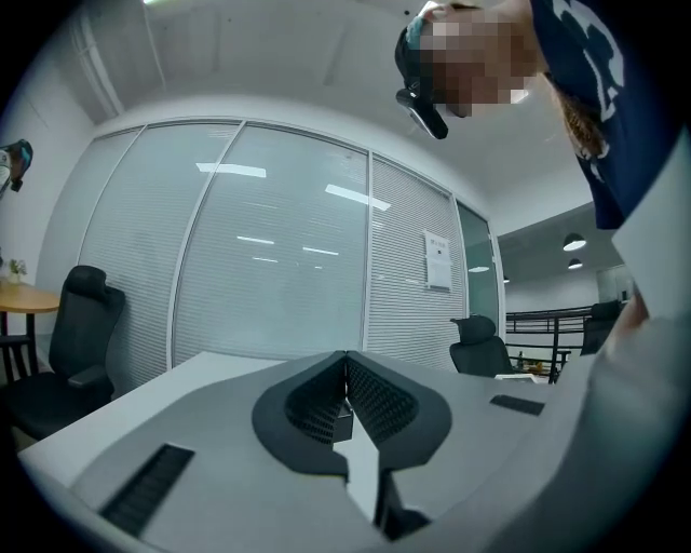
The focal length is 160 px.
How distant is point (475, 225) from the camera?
170.9 centimetres

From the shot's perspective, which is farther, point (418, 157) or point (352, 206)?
point (418, 157)

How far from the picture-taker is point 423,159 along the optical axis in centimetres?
153.9

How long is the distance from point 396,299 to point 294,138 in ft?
4.676

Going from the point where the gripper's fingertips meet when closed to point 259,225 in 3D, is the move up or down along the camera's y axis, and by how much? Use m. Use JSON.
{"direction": "up", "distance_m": 0.337}

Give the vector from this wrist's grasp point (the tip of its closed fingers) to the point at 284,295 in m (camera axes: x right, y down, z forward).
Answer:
(-0.335, 0.054, 0.730)

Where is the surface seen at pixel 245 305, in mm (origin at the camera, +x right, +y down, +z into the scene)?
(-515, 154, 759)

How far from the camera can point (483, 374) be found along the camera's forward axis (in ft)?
1.938

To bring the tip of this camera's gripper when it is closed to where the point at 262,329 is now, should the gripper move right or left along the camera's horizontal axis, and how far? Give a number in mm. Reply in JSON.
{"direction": "left", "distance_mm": 437}

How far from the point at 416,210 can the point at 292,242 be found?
1.078 metres

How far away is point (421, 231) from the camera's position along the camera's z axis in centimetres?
127.7

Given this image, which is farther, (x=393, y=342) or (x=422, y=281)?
(x=422, y=281)

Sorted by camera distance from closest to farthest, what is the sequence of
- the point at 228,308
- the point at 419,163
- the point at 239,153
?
the point at 228,308 → the point at 239,153 → the point at 419,163

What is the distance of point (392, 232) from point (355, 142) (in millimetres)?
862

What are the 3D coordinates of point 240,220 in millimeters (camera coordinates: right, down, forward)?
(-592, -307, 801)

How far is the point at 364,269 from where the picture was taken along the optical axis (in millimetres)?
1033

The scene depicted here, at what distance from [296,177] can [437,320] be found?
1492mm

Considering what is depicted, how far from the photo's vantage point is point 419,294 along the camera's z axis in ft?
3.817

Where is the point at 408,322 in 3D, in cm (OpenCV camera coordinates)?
(44.8, 33.5, 109.1)

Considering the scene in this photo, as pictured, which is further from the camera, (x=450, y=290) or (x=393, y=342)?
(x=450, y=290)

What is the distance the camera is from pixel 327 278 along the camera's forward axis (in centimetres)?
94.2

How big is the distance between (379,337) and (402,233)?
0.776 m

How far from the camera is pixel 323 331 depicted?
0.888 m

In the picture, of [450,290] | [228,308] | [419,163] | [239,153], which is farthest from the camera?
[419,163]

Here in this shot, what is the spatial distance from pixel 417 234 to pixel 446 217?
1.808 ft

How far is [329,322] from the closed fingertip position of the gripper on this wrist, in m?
0.833

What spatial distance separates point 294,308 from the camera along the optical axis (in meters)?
0.849
